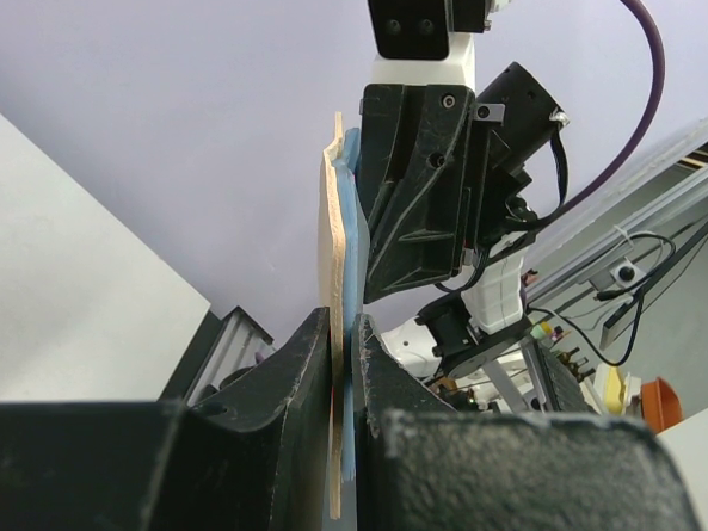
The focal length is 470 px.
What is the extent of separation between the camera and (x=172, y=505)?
0.099 feet

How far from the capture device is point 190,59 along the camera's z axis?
2.263ft

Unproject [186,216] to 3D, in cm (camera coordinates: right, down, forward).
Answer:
(-27.8, -8.1, 78.2)

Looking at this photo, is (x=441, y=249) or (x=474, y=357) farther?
(x=474, y=357)

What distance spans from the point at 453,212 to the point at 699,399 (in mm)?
3106

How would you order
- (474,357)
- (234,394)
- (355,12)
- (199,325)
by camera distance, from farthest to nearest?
(199,325) → (355,12) → (474,357) → (234,394)

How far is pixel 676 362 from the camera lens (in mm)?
2807

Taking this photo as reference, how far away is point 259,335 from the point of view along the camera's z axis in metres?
0.85

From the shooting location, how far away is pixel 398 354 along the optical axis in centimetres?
56.2

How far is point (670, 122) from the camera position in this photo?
77.8 centimetres

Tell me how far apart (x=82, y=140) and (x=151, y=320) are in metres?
0.31

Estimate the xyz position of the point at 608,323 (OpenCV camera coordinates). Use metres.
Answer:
(0.339, 0.078, 0.618)

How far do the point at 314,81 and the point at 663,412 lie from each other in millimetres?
2636

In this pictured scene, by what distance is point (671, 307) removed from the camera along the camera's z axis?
3.09 meters

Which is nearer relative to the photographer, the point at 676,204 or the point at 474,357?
the point at 474,357

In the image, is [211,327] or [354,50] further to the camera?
[211,327]

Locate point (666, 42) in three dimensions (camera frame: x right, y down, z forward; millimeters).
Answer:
(490, -350, 726)

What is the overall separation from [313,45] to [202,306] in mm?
444

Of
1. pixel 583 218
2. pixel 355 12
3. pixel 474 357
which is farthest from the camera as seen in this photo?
pixel 583 218

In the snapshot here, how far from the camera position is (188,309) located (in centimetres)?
74.1

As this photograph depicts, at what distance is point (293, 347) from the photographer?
0.11 metres

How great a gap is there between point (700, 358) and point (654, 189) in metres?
2.55

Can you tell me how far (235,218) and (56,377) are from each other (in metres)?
0.38
